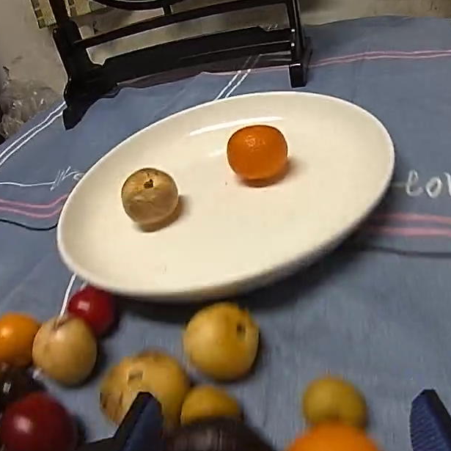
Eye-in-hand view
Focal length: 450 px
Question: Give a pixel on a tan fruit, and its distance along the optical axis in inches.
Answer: (149,198), 12.4 inches

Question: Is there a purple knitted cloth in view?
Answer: No.

